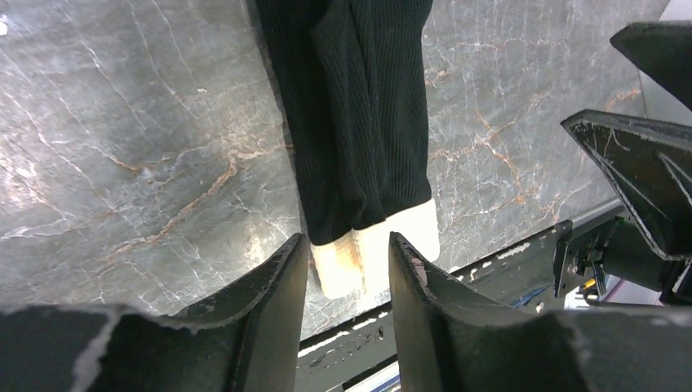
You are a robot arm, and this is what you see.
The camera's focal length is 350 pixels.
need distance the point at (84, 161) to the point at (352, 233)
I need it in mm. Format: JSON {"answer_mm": 112}
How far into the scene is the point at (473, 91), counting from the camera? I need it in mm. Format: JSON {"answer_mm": 226}
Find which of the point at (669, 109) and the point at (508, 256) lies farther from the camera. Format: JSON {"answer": "point at (669, 109)"}
